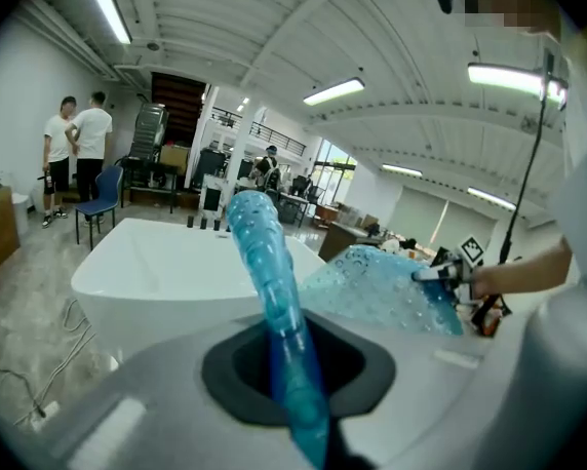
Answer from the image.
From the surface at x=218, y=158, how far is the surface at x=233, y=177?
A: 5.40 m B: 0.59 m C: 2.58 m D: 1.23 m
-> B
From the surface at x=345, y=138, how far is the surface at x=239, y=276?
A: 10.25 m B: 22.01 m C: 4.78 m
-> C
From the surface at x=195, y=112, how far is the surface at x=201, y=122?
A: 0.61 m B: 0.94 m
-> B
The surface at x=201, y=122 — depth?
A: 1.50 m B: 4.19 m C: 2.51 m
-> C
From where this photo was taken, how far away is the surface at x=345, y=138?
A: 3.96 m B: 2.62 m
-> A
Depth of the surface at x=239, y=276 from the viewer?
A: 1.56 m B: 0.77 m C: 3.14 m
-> B
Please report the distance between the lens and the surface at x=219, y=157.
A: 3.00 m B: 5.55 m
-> A
